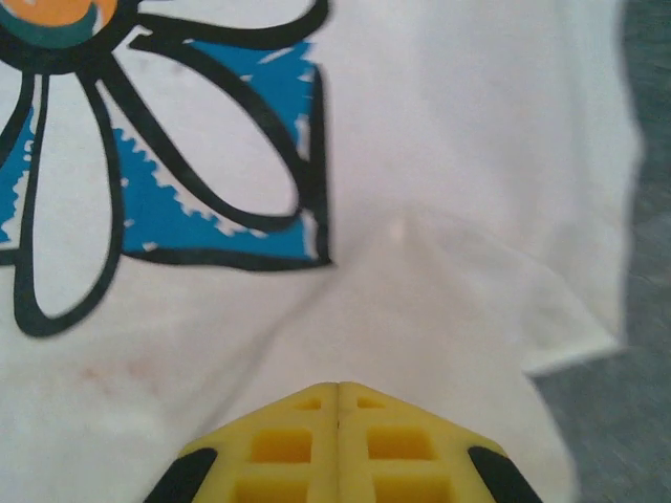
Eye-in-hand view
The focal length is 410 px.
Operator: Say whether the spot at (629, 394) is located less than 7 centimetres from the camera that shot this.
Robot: No
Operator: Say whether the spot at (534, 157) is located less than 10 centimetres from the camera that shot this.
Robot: No
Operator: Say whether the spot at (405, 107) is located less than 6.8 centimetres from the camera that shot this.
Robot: No
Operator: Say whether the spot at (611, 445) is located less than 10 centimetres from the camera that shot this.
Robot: No
